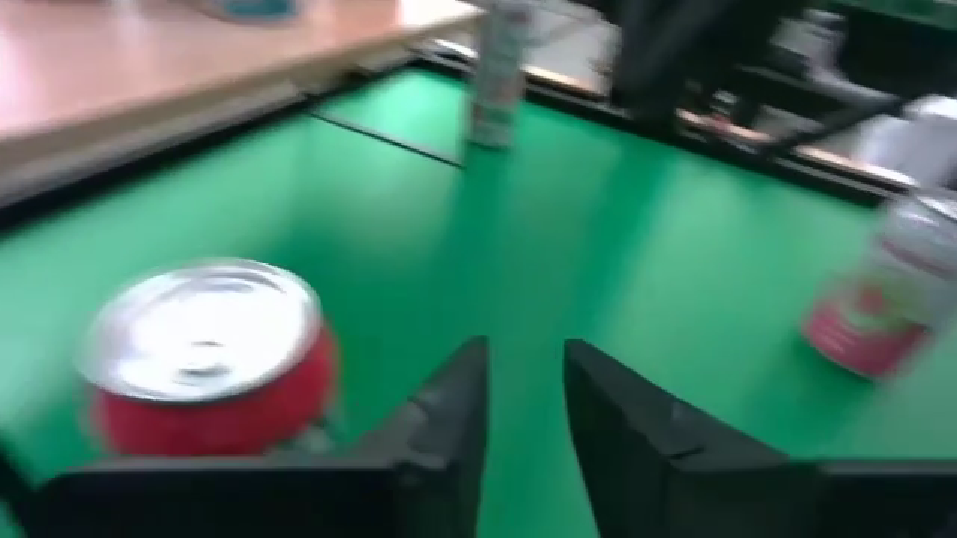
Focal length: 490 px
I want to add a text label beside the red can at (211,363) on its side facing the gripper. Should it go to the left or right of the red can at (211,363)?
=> right
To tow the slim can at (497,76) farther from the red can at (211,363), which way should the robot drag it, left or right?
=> right
